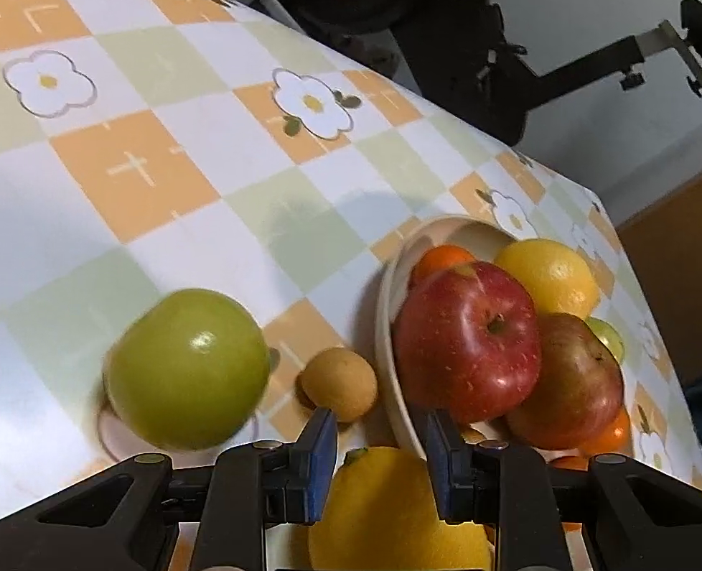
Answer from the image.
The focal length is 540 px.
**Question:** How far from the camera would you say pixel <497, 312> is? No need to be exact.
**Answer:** 194 millimetres

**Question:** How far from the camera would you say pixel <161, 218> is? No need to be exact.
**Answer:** 196 millimetres

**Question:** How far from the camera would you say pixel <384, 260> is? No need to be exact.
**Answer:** 267 millimetres

